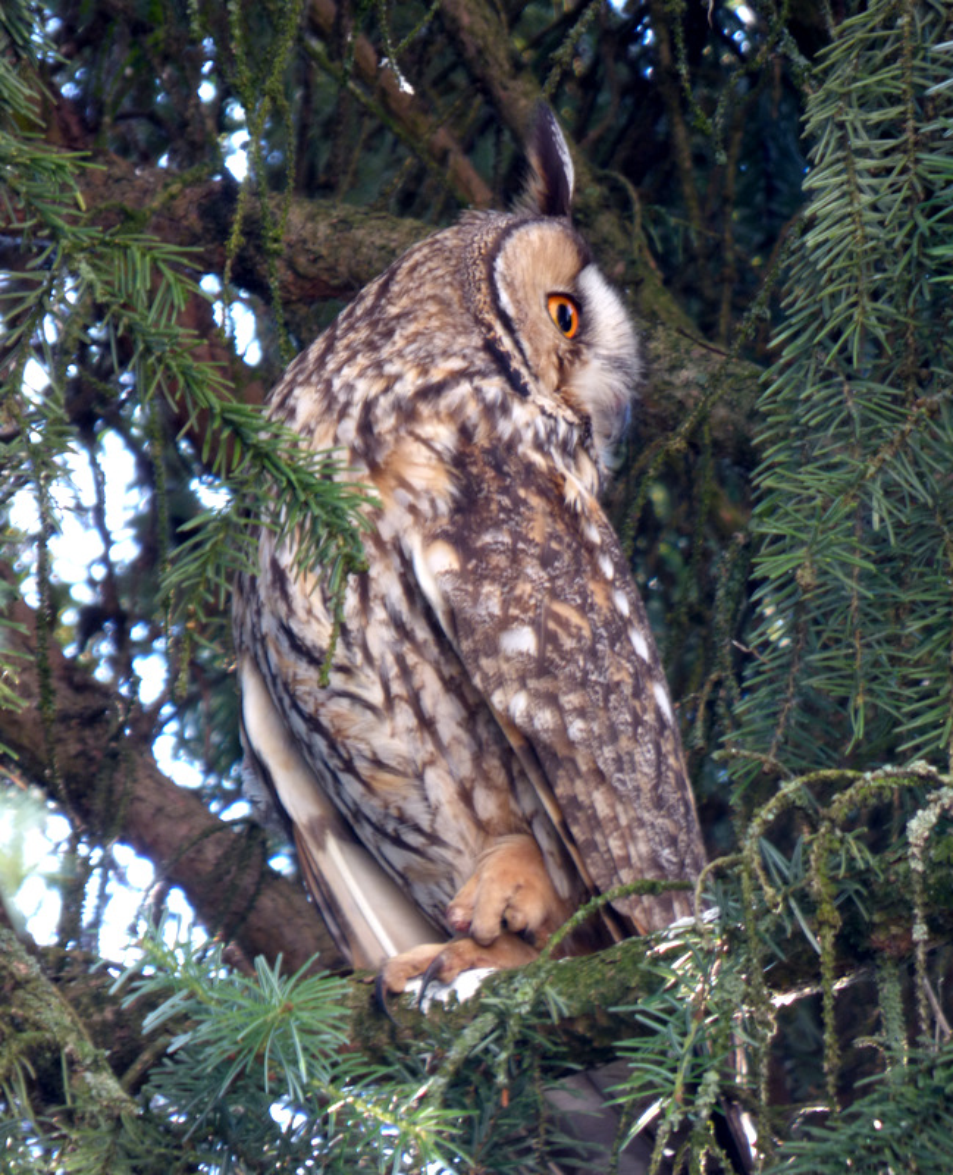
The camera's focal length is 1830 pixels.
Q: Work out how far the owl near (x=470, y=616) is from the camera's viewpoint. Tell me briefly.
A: Looks like 56.5 cm.
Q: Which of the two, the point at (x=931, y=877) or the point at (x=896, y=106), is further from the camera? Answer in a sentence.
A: The point at (x=896, y=106) is farther.
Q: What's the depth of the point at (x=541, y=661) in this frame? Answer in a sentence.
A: The depth is 57.0 cm.
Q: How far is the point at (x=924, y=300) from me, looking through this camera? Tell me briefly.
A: 52.7 cm or so.
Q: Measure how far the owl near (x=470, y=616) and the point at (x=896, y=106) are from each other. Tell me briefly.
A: Approximately 19.7 cm.
